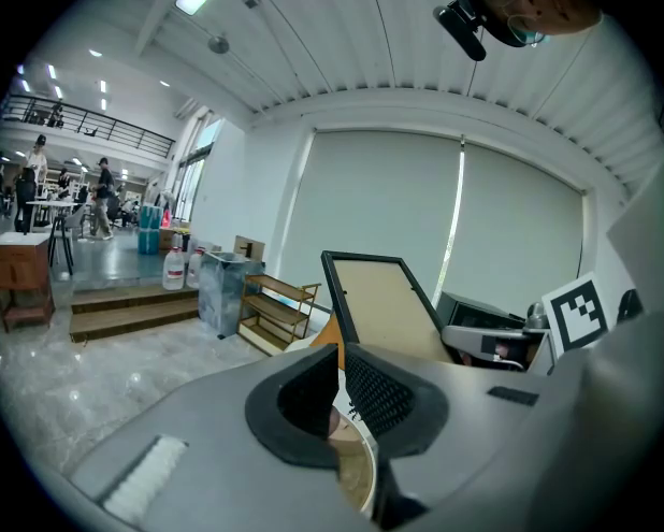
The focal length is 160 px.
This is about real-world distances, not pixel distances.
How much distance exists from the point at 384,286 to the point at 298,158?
2.03m

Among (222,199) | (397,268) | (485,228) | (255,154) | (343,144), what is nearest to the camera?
(397,268)

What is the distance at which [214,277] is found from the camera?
1.36 metres

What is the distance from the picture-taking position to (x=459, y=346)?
0.497 ft

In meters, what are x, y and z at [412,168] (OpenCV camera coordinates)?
(0.780, -0.963, 1.350)

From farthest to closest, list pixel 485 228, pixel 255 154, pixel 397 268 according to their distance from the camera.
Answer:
1. pixel 255 154
2. pixel 485 228
3. pixel 397 268

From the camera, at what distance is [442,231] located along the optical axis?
128.3 centimetres

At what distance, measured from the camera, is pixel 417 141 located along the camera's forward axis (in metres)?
1.30

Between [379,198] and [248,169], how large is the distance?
1.81 m

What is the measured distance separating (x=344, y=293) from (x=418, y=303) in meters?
0.12

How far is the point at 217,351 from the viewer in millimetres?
1204

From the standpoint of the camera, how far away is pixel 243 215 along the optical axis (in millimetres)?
1941

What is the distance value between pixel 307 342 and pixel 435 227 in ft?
4.96

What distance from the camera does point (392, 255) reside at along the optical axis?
146.2cm

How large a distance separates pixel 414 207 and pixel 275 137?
1.94 metres

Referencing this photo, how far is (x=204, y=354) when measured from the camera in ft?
3.66

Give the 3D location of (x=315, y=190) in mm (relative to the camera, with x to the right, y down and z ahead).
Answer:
(-192, -857, 1746)

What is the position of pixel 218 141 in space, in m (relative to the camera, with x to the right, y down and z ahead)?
(-2.204, -2.397, 2.305)

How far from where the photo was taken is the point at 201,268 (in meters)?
1.47

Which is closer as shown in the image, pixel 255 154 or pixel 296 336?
pixel 296 336

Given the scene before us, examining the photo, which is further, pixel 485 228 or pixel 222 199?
pixel 222 199

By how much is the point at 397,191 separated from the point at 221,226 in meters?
2.39

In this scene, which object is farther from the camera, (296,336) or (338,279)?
(296,336)
